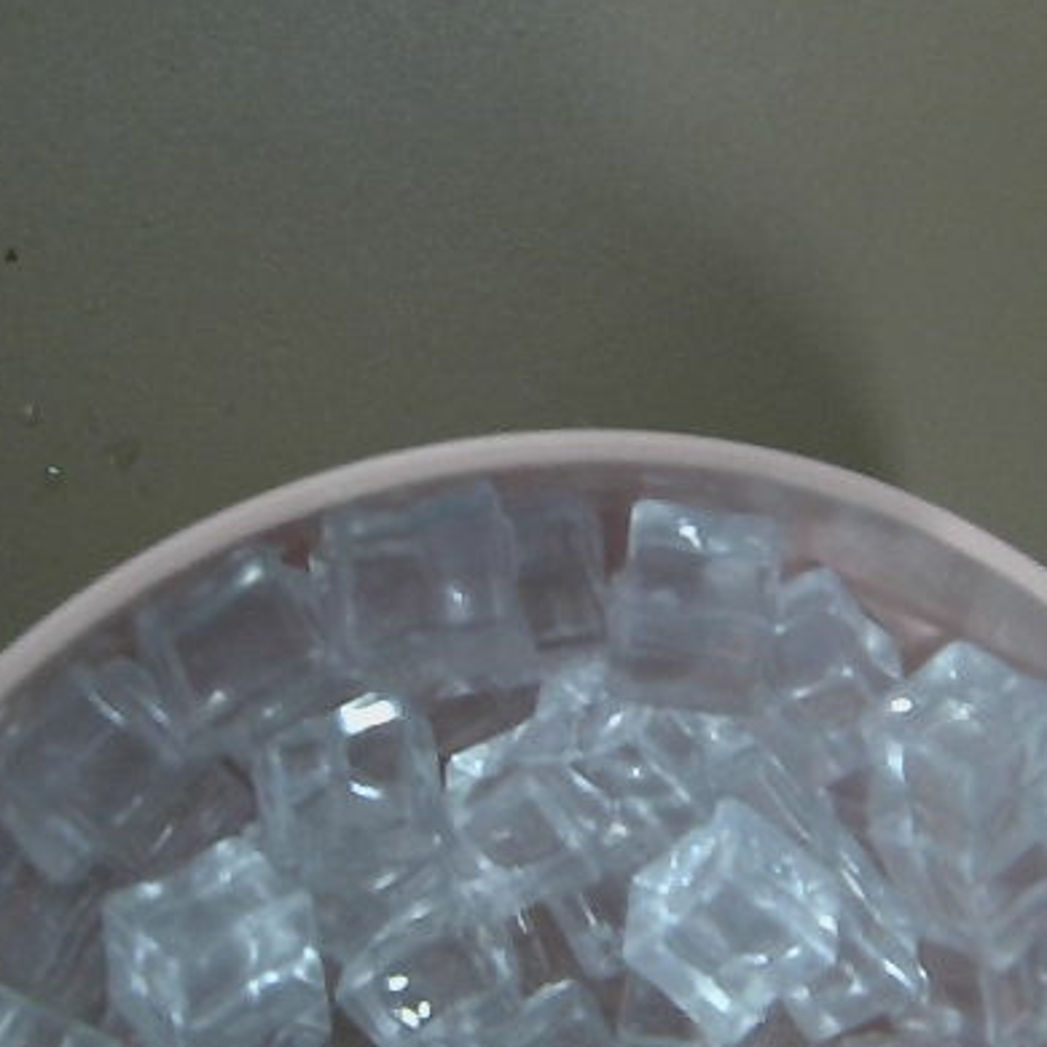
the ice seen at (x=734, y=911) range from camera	0.183 metres.
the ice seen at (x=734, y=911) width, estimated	0.029 metres.
